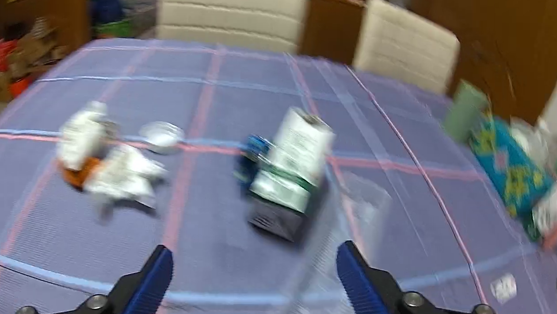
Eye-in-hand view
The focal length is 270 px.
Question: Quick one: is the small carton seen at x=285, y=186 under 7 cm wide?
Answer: Yep.

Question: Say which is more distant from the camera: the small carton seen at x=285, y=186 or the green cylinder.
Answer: The green cylinder.

